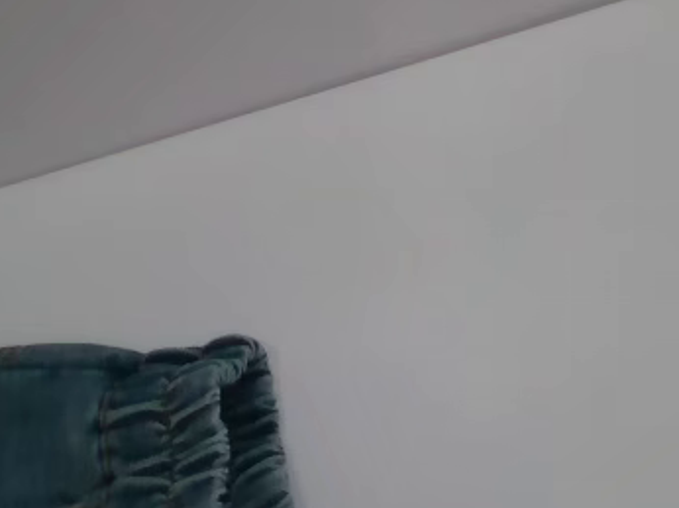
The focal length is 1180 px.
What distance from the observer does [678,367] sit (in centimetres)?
34.1

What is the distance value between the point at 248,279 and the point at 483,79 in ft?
0.380

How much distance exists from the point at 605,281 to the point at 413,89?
120 millimetres

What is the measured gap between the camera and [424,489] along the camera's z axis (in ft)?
1.119

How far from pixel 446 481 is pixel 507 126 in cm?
13.9

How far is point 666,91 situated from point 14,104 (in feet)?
0.778

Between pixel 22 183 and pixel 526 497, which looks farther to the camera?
pixel 22 183

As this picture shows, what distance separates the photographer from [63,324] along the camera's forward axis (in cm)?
42.6

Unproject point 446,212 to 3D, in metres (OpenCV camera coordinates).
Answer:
(0.036, -0.014, 0.404)

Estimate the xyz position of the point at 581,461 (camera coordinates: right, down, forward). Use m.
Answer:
(0.067, 0.057, 0.332)

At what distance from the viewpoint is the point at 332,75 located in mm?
459

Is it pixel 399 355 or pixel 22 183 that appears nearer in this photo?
pixel 399 355

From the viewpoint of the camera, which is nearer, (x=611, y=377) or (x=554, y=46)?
(x=611, y=377)

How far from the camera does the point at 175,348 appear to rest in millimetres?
403

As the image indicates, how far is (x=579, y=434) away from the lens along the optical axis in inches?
13.30

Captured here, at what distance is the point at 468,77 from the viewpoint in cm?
44.2

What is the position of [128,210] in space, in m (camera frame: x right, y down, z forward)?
(-0.081, -0.017, 0.454)

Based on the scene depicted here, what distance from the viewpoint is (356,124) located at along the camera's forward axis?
0.446m

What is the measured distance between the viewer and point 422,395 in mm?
361

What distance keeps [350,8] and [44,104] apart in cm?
12.2

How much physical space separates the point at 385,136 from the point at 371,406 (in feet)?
0.379
